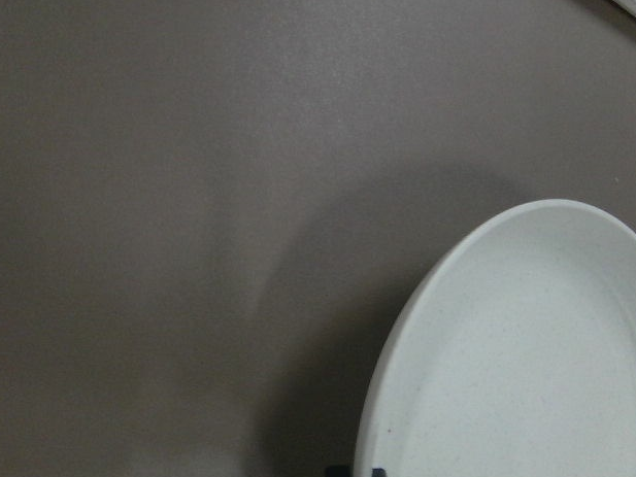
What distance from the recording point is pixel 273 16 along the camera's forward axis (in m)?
0.185

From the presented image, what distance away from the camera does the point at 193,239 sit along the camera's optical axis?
165 mm

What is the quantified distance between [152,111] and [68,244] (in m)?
0.051

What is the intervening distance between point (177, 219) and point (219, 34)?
0.070 meters

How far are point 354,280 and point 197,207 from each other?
6.7 centimetres

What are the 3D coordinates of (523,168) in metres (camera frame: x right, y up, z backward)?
(0.101, 0.035, -0.235)

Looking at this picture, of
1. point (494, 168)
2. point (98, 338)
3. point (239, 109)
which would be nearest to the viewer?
point (98, 338)

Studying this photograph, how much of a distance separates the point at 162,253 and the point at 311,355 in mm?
66

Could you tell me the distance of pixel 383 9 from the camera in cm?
20.8

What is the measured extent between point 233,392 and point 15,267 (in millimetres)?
78

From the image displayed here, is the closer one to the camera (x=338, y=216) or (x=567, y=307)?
(x=338, y=216)

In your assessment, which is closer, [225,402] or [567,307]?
[225,402]

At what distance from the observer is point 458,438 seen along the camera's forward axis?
0.600 ft

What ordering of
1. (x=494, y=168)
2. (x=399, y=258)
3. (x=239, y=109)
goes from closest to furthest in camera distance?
(x=239, y=109), (x=399, y=258), (x=494, y=168)

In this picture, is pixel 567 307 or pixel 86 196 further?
pixel 567 307

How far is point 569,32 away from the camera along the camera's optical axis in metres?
0.260

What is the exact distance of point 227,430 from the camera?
16.3 centimetres

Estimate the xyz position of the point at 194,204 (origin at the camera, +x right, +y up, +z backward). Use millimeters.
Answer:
(-43, 12, -166)

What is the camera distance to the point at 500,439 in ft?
0.637

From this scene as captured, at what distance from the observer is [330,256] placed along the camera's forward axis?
18.6 centimetres

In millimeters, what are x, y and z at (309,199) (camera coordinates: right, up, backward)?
(-3, 15, -185)

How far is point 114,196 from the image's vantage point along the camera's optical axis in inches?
6.12

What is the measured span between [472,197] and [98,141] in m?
0.157
